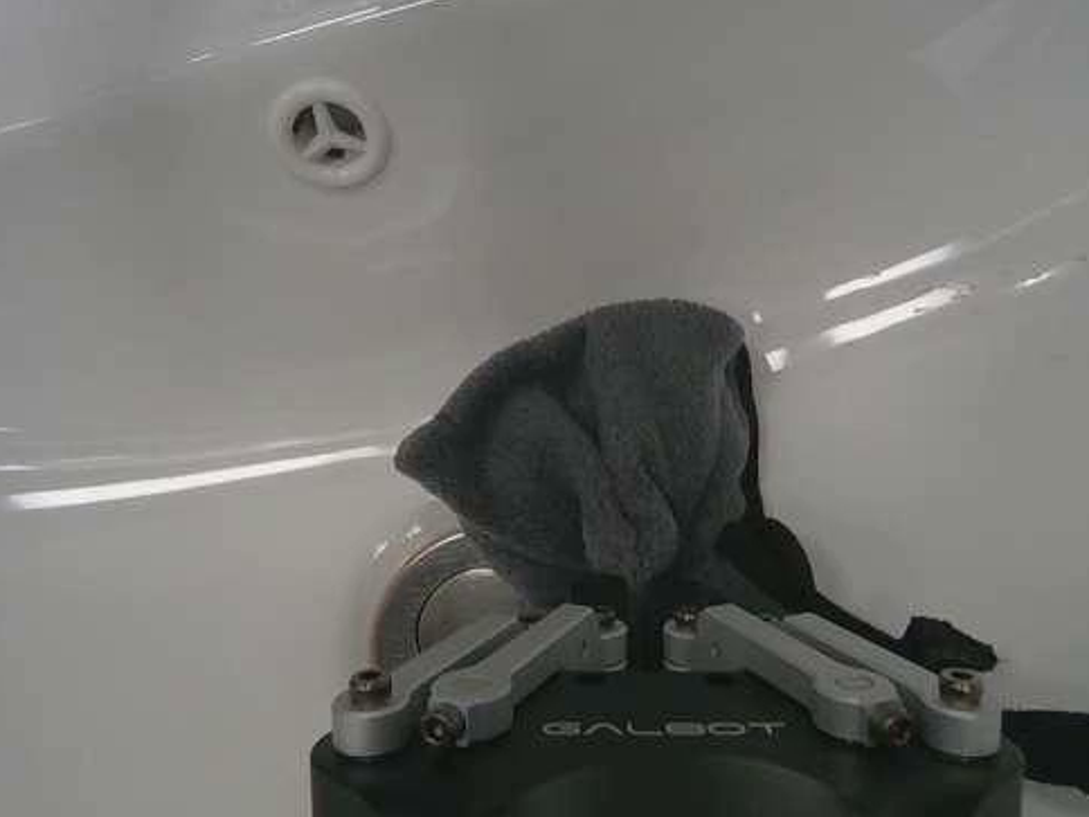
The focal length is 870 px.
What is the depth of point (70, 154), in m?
0.22
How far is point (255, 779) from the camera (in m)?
0.24
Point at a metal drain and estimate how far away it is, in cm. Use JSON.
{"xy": [334, 138], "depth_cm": 21.2}
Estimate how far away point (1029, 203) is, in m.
0.20
